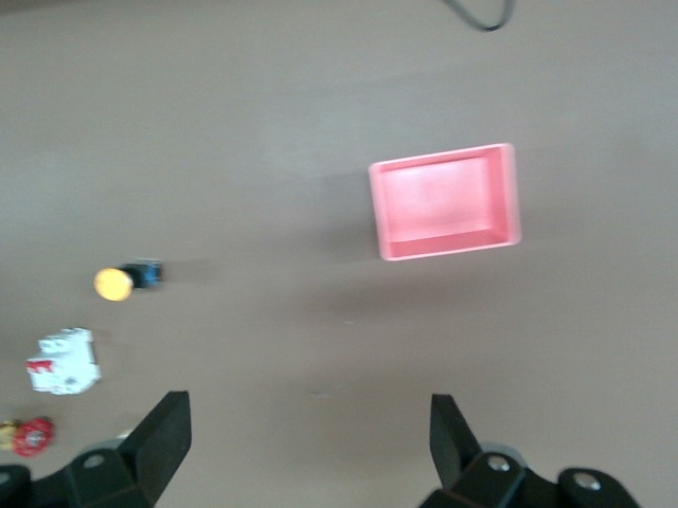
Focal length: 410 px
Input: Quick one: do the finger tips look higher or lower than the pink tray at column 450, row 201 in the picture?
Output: lower
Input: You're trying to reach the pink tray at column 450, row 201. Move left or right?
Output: right
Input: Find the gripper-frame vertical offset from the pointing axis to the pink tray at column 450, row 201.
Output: up by 8.6 cm
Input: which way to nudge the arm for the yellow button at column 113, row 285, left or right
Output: left
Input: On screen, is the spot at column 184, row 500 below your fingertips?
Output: yes
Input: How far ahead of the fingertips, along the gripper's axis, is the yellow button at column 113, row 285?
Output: 30.8 cm
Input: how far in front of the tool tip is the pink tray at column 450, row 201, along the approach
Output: 35.2 cm
